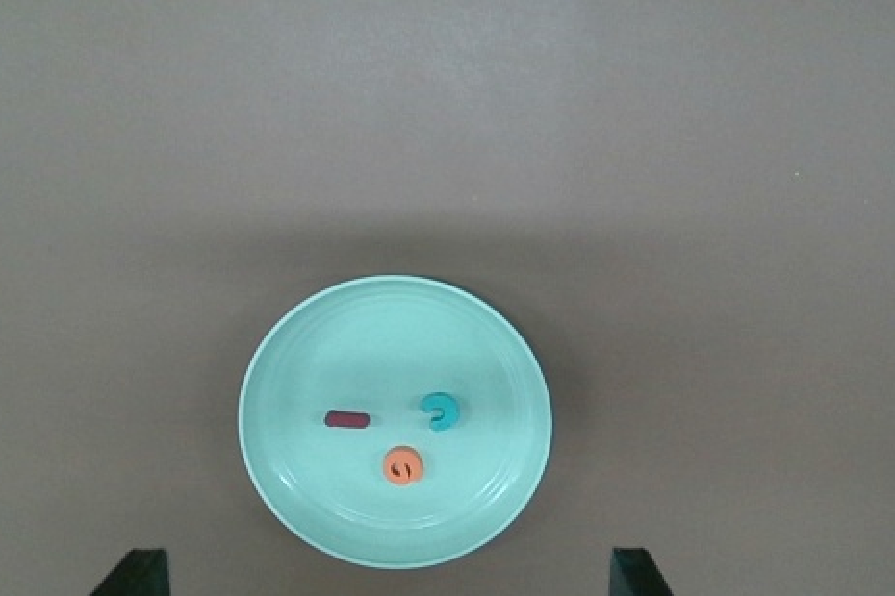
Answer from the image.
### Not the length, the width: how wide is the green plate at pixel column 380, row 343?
Something like 19.7 centimetres.

